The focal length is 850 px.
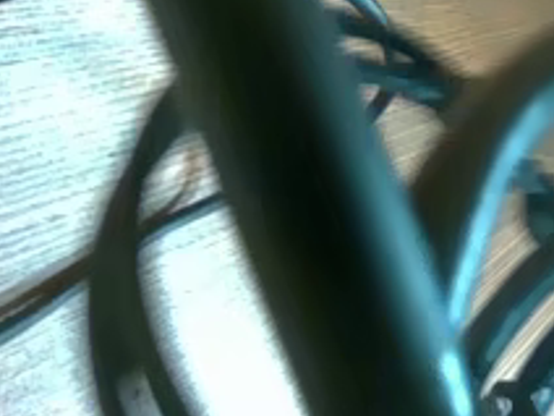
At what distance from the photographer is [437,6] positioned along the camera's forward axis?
412 millimetres

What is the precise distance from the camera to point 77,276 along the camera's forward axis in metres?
0.269

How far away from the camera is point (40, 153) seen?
9.89 inches

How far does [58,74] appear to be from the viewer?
25.1 cm

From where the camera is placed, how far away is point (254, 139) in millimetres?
58

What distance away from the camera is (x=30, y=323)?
0.259 m

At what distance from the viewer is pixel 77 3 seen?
0.251m

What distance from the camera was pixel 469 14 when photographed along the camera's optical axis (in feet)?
1.441

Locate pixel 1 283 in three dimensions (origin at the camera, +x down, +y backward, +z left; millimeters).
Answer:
(19, -250, 71)

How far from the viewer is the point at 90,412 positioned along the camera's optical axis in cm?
28.1
